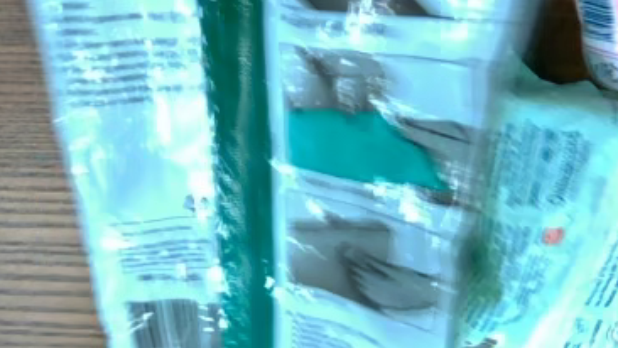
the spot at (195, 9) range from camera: 14.0 cm
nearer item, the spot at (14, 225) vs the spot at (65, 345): the spot at (14, 225)
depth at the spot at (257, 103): 15.1 cm
